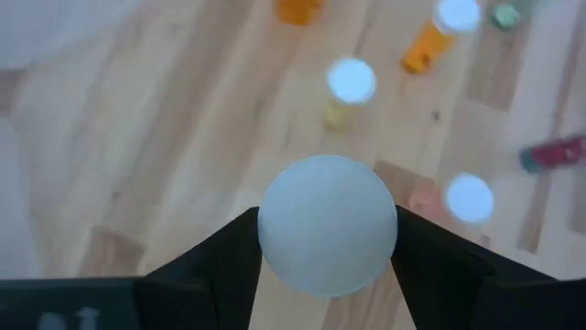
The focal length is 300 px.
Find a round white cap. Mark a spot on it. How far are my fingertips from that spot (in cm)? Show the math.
Where the fingertips would meet: pixel (323, 220), depth ≈ 11.0 cm
Round white cap: pixel (328, 211), depth ≈ 9.4 cm
Ahead = object depth − fingertip depth = 9.4 − 11.0 = -1.6 cm
Right of the fingertips ≈ 0.0 cm
Down from the fingertips ≈ -0.5 cm
Total distance = √(ahead² + right² + down²) = √((-1.6)² + 0.0² + (-0.5)²) = 1.7 cm
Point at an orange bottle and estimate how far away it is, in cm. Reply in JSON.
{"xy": [456, 13], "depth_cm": 17.8}
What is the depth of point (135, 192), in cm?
20.9
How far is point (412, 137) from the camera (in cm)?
22.8
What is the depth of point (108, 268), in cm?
20.0
